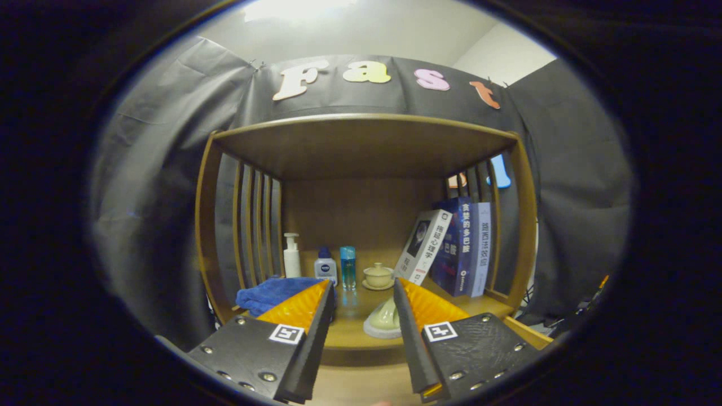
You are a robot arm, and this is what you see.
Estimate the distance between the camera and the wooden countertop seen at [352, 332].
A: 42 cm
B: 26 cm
B: 26 cm
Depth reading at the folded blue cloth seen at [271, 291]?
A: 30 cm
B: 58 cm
A: 30 cm
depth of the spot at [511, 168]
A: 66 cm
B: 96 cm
A: 66 cm
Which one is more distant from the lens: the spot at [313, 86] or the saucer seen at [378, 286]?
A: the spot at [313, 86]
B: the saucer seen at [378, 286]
A: the spot at [313, 86]
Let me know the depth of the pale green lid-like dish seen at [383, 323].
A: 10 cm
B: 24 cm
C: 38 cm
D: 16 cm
B: 24 cm
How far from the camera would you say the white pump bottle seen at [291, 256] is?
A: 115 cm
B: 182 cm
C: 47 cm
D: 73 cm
C: 47 cm
